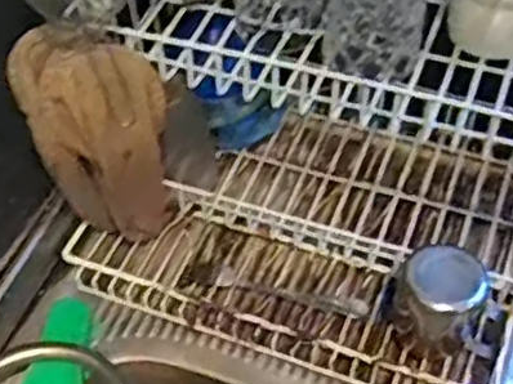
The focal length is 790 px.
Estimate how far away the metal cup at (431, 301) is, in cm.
72.6
